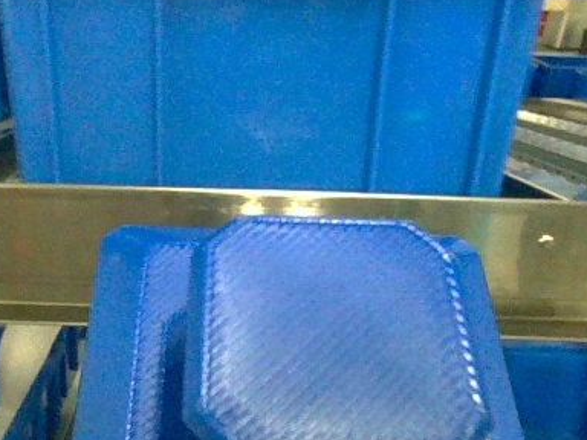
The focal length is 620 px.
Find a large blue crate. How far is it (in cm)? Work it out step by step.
Pixel: (278, 57)
Opposite edges: (7, 50), (526, 64)
Span in pixels = sqrt((526 - 7)^2 + (64 - 50)^2) = 519 px
Real span: about 31.2 cm
Depth = focal length * real span / span in pixels = 620 * 31.2 / 519 = 37.3 cm
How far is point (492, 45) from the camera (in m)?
0.361
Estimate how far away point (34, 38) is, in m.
0.363
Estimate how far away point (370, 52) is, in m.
0.363
